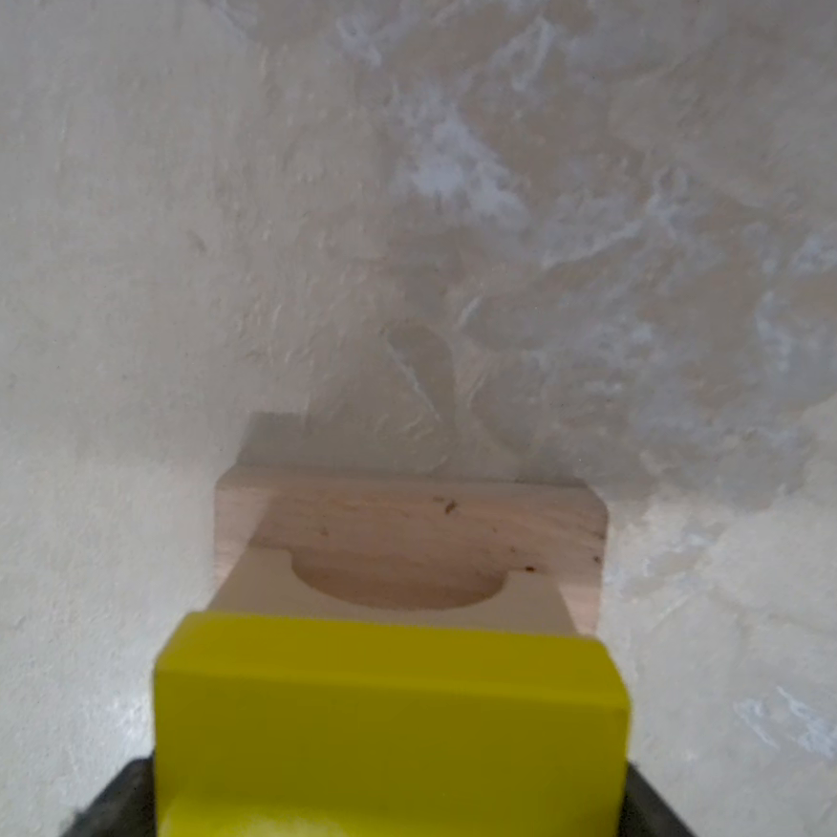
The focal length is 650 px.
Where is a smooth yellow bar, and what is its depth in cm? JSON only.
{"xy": [366, 755], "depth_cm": 8.2}
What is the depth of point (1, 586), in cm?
14.8
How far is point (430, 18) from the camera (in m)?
0.119
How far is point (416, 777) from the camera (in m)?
0.082
